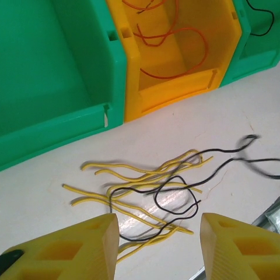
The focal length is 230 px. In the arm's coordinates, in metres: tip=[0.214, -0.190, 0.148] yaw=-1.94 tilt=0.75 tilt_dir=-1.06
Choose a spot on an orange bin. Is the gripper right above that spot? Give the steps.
Orange bin: at (172, 92)
Spot straight below the gripper: (85, 193)
Offset right in the image: about 0.066 m
Offset up in the image: about 0.090 m
Image right, in the arm's axes = (cos(yaw), sin(yaw)) = (cos(-1.94), sin(-1.94)) = (-0.361, -0.933)
Image up, in the arm's axes = (-sin(yaw), cos(yaw)) = (0.933, -0.361)
Move = offset right * image right + offset up * image up = 0.066 * (-0.361, -0.933) + 0.090 * (0.933, -0.361) = (0.060, -0.094) m
Goal = tip + move = (0.214, -0.190) + (0.060, -0.094) = (0.274, -0.284) m
Distance to move = sqrt(0.060^2 + (-0.094)^2) = 0.112 m
Lined up (within 0.02 m)? 0.112 >= 0.02, so no
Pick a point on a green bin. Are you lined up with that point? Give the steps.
Green bin: at (38, 137)
Spot straight below the gripper: (85, 193)
Offset right in the image: about -0.042 m
Offset up in the image: about 0.044 m
Image right, in the arm's axes = (cos(yaw), sin(yaw)) = (cos(-1.94), sin(-1.94)) = (-0.361, -0.933)
Image up, in the arm's axes = (-sin(yaw), cos(yaw)) = (0.933, -0.361)
Move = offset right * image right + offset up * image up = -0.042 * (-0.361, -0.933) + 0.044 * (0.933, -0.361) = (0.056, 0.023) m
Goal = tip + move = (0.214, -0.190) + (0.056, 0.023) = (0.270, -0.167) m
Distance to move = sqrt(0.056^2 + 0.023^2) = 0.061 m
Lined up (within 0.02 m)? 0.061 >= 0.02, so no
